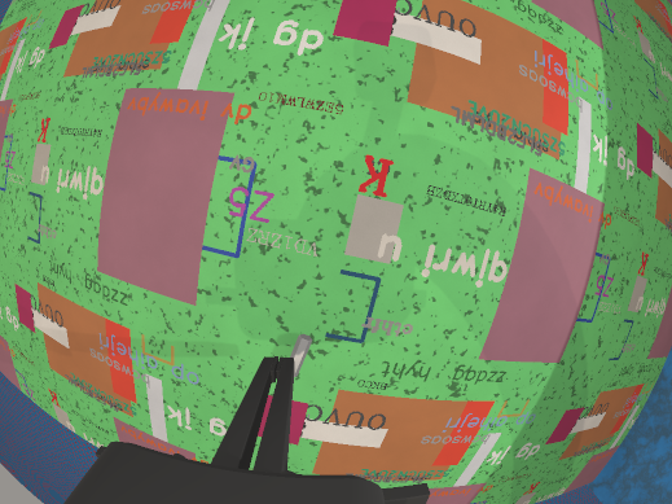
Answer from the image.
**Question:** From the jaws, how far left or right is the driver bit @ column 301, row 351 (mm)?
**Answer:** 12 mm to the right to line up with the driver bit @ column 301, row 351.

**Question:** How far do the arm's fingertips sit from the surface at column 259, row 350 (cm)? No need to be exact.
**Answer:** About 3 cm from the surface at column 259, row 350.

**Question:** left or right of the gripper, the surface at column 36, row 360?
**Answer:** Going by the photo, left.

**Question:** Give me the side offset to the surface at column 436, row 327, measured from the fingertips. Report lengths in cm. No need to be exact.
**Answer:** Roughly 10 cm to the right.

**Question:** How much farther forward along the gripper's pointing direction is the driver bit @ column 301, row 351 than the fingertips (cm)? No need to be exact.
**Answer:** Around 1 cm forward.

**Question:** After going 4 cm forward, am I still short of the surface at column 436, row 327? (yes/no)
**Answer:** No.

